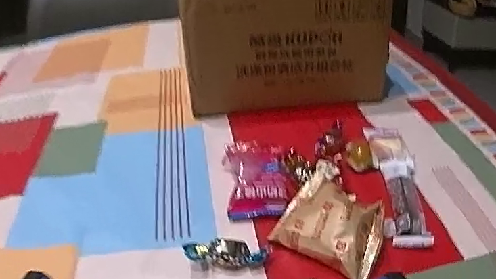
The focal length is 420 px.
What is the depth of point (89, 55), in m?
0.698
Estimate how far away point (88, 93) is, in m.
0.567
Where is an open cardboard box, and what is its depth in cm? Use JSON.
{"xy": [287, 39], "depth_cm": 42.6}
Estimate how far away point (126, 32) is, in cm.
78.3
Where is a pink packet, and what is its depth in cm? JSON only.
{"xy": [258, 181], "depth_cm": 34.5}
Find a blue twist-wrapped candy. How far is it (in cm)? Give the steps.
Pixel: (224, 252)
Endpoints: (184, 253), (265, 255)
Size in pixels = √((265 - 184)² + (255 - 253)²) = 81 px
Actual size ≈ 5.9 cm
Depth = focal length × actual size / size in pixels = 420 × 5.9 / 81 = 30.6 cm
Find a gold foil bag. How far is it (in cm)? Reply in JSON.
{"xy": [331, 232], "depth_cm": 28.1}
